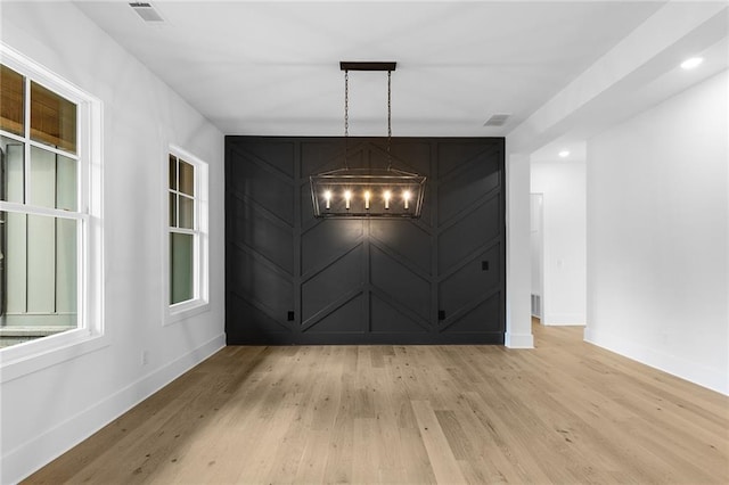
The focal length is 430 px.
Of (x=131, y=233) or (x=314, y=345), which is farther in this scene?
(x=314, y=345)

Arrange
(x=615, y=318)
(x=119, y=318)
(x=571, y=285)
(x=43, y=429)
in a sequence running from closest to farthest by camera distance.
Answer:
(x=43, y=429), (x=119, y=318), (x=615, y=318), (x=571, y=285)

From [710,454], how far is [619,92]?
2727 mm

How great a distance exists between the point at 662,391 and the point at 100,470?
4.48 metres

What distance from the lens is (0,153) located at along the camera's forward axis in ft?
7.85

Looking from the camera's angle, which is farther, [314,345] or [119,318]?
[314,345]

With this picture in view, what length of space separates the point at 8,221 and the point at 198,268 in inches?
112

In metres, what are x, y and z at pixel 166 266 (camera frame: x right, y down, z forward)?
(-1.90, 0.24, 4.14)

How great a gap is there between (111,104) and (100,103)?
0.13m

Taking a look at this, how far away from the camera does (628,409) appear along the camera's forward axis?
3467 millimetres

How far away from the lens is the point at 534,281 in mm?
7973

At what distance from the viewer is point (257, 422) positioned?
3182mm

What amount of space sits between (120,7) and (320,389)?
3361 mm

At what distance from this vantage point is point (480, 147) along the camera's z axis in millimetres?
6121

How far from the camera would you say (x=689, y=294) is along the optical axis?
170 inches

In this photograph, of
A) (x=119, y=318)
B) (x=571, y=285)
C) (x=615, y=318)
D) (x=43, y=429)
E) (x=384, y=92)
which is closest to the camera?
(x=43, y=429)

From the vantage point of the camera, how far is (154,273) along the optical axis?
154 inches

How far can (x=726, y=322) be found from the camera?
3914 mm

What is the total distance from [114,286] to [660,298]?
17.6 feet

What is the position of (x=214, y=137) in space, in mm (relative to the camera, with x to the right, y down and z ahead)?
(-1949, -1371, 5590)

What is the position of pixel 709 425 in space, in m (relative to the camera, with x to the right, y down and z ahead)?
(2.51, 1.33, 3.13)

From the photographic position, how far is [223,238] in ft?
19.5

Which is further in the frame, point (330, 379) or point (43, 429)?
point (330, 379)
